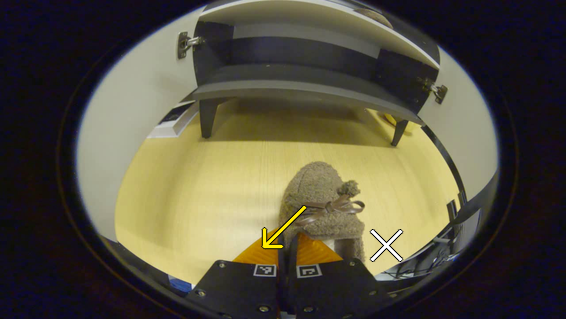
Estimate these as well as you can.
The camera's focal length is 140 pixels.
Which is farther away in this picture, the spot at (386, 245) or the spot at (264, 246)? the spot at (386, 245)
